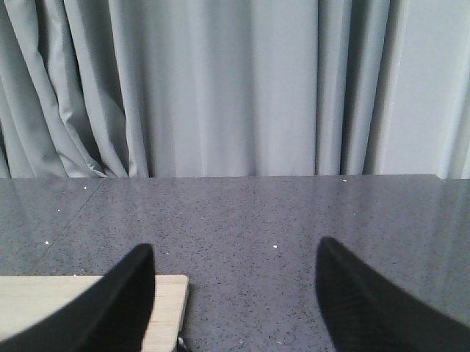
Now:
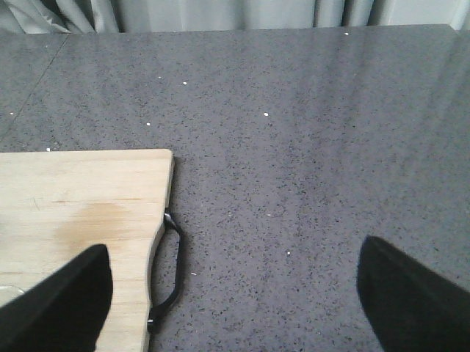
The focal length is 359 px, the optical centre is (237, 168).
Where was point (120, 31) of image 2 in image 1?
[150, 176]
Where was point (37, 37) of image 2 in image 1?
[78, 180]
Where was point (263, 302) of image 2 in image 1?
out of view
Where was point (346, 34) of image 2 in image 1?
[345, 181]
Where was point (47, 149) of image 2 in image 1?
[74, 275]
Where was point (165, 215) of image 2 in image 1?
[178, 339]
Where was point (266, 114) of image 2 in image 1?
[275, 246]
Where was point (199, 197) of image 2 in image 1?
[211, 323]
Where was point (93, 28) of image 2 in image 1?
[127, 173]
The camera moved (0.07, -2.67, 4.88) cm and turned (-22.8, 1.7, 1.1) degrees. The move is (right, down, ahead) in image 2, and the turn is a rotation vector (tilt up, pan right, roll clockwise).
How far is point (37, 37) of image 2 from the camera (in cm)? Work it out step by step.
In image 1: (78, 180)
Lens distortion: small
Corrected for the turn = (78, 180) rotated by (22.8, -1.7, -1.1) degrees = (52, 34)
Disparity in x = 52 - 37 = 15 px
Pixels from centre = 52 - 237 = -185 px
Depth = (focal length · move right - pixels from centre · move ahead) / disparity = (359 · 0.07 - (-185) · 4.88) / 15 = (25.13 - (-902.8)) / 15 = 927.93 / 15 = 61.9 cm
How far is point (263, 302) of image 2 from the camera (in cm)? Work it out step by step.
In image 1: out of view, so can't triangulate
Depth by eye ≈ 29.7 cm
